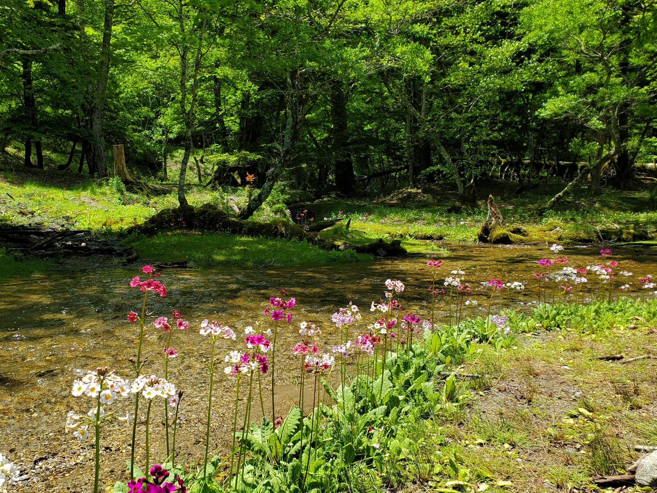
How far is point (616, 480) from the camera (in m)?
2.555
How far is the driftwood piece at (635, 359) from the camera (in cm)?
443.8
